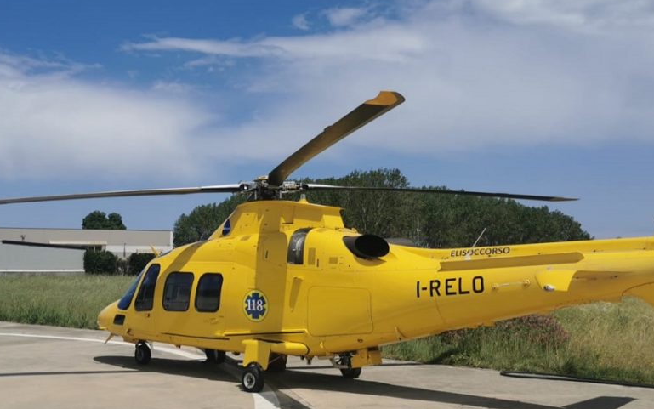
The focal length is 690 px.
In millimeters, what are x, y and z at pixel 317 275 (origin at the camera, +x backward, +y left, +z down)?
(-10690, 150, 1113)

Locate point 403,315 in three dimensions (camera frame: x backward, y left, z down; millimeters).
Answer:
(-9910, -1087, 1584)

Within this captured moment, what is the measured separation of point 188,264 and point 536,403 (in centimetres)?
620

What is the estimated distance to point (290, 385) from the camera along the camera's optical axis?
11.3 m

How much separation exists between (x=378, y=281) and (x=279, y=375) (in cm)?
332

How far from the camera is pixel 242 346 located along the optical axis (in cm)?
1121

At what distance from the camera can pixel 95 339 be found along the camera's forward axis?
18066 millimetres

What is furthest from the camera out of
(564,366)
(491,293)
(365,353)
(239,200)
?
(239,200)

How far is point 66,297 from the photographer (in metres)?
27.7

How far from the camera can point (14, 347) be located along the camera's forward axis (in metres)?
15.9

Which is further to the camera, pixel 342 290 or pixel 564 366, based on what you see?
pixel 564 366

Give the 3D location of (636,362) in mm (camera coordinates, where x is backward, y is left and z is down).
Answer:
(-12741, -5536, 2848)

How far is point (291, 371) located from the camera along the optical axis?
509 inches

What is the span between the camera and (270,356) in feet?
36.3

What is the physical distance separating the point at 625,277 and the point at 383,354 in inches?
302

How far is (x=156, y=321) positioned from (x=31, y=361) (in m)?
3.21

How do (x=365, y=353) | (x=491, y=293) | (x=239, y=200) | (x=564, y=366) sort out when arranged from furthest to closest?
1. (x=239, y=200)
2. (x=564, y=366)
3. (x=365, y=353)
4. (x=491, y=293)

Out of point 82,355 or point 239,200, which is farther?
point 239,200

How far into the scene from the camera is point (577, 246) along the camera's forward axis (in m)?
8.89

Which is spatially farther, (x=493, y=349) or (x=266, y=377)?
(x=493, y=349)

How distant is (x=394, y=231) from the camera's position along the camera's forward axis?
52911mm

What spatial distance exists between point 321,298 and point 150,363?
5.17m

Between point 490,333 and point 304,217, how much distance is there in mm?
5825
